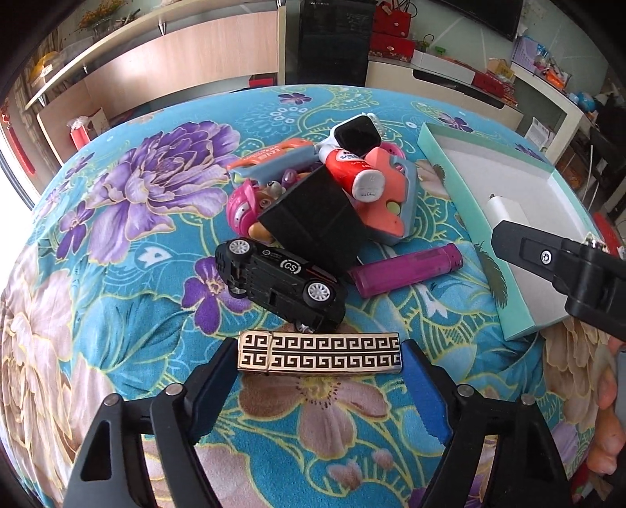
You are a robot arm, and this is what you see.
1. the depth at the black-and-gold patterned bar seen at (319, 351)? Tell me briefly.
Maybe 109 millimeters.
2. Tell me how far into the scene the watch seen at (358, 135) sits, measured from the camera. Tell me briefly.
Close to 167 millimeters.
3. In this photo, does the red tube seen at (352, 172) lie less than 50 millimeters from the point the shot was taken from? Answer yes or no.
No.
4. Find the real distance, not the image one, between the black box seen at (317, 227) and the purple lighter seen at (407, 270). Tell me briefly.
Roughly 64 millimeters.
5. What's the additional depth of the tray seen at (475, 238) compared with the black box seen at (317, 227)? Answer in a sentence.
The tray seen at (475, 238) is farther by 44 millimeters.
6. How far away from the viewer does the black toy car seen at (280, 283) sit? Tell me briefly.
Close to 110 millimeters.
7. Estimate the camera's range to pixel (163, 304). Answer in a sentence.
I'd estimate 125 millimeters.
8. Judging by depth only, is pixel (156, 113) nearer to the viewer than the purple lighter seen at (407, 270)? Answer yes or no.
No.
